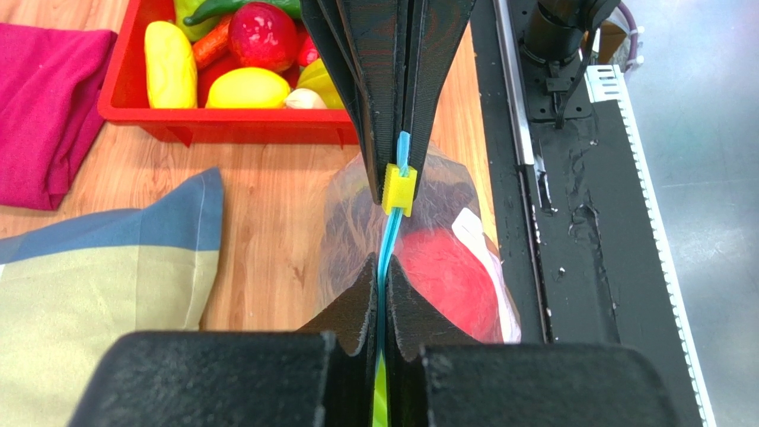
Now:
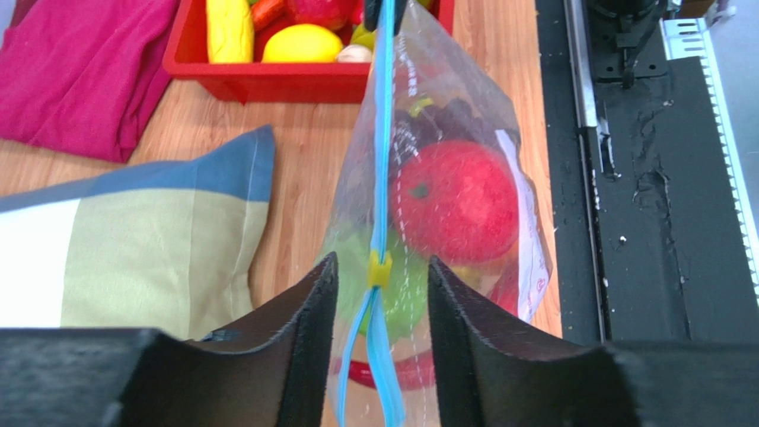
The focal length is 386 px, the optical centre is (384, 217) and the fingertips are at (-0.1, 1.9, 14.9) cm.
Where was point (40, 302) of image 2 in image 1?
out of view
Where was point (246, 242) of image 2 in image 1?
[196, 294]
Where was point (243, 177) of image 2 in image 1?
[191, 226]
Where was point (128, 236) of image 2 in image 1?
[64, 303]
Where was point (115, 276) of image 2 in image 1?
[49, 350]
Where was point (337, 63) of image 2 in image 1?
[286, 109]
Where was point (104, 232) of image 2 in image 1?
[34, 301]
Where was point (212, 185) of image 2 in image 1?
[157, 239]
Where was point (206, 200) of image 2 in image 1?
[151, 255]
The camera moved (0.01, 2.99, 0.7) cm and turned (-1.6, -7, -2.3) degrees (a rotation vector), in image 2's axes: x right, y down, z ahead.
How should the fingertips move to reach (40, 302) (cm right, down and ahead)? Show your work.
Same point in image 1: out of view, so can't triangulate
Depth ≈ 26.2 cm
Right of the camera ≈ -23.7 cm
Down from the camera ≈ 5.9 cm
From the fingertips = (right, down, depth) - fingertips = (-23.7, 5.9, 26.2) - (-0.1, 1.9, 14.9) = (-23.6, 4.0, 11.3) cm
Between the fingers? no
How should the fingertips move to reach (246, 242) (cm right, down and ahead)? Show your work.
Same point in image 1: (196, 294)
Lens distortion: small
Corrected for the turn = (196, 294) rotated by (1.6, 7, 2.3) degrees = (250, 273)
Shift in y = 273 - 242 = 31 px
Pixels from centre = 273 - 217 = 56 px
Depth = (focal length · move down - pixels from centre · move ahead) / shift = (386 · 2.99 - 56 · 0.7) / 31 = (1154.14 - 39.2) / 31 = 1114.94 / 31 = 36.0 cm
Right of the camera = (x - centre x) · depth / focal length = (246 - 384) · 36.0 / 386 = -12.9 cm
Down from the camera = (y - centre y) · depth / focal length = (242 - 217) · 36.0 / 386 = 2.3 cm
From the fingertips = (right, down, depth) - fingertips = (-12.9, 2.3, 36.0) - (-0.1, 1.9, 14.9) = (-12.8, 0.4, 21.1) cm
Between the fingers? no
